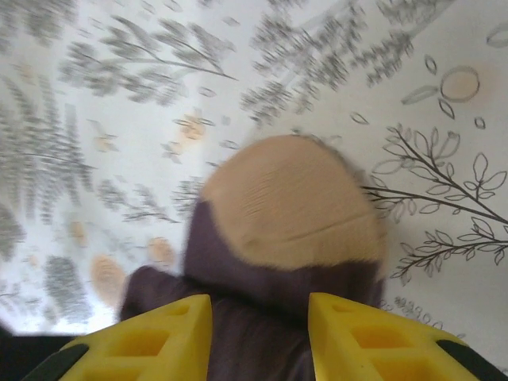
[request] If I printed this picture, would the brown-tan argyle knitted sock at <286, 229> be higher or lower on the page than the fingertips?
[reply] Higher
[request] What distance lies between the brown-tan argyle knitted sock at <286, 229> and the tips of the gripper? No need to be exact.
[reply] About 0.03 meters
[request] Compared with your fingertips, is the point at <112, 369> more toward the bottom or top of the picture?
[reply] Bottom
